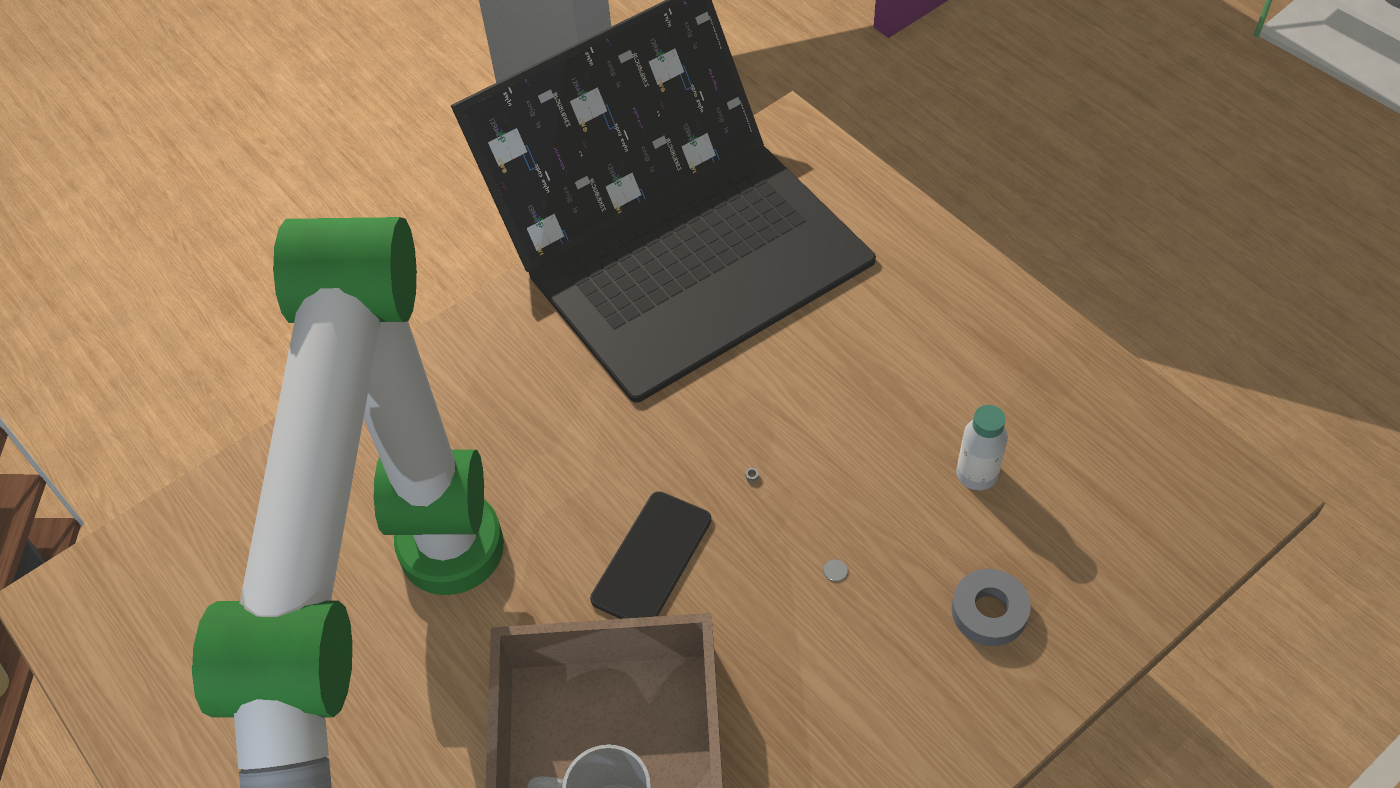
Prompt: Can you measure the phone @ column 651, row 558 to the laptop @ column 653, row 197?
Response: 0.47 m

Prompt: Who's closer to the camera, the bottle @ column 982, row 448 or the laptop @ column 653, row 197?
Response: the bottle

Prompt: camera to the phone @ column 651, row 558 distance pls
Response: 1.40 m

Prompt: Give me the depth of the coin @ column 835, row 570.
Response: 1.39 m

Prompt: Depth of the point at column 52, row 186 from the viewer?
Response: 2.79 m

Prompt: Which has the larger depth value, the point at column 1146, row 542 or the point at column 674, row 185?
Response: the point at column 674, row 185

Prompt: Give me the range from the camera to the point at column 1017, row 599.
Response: 1.34 m

